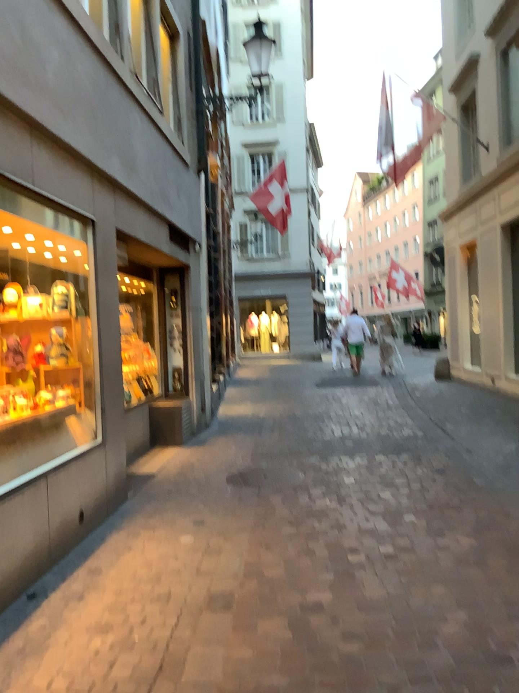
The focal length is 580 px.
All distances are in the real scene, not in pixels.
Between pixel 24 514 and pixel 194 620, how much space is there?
1.08 metres

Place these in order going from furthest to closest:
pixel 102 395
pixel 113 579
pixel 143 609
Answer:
pixel 102 395, pixel 113 579, pixel 143 609

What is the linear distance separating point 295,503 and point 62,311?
224 cm

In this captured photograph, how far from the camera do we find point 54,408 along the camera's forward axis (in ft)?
12.3

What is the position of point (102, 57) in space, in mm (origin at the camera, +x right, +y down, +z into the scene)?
(-1170, -2117, 4324)

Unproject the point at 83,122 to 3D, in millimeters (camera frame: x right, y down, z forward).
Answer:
(-1178, -1463, 3883)

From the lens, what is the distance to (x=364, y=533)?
144 inches

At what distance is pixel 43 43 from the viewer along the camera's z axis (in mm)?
3451

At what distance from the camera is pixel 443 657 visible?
2.30m

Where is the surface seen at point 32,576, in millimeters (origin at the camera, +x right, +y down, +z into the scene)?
(-1208, 1270, 3078)

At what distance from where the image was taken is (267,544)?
11.7 ft

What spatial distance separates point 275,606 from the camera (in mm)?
2762

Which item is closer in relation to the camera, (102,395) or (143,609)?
(143,609)

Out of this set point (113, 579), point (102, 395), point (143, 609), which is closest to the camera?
point (143, 609)

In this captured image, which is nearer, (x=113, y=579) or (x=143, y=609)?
(x=143, y=609)

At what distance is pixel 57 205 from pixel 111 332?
1.07 meters

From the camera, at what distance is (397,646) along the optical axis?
240cm

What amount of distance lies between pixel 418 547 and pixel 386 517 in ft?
1.76

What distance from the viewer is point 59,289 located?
13.5 feet

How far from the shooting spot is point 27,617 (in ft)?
8.87

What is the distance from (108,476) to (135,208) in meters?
2.22

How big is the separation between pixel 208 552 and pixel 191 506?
0.93 meters
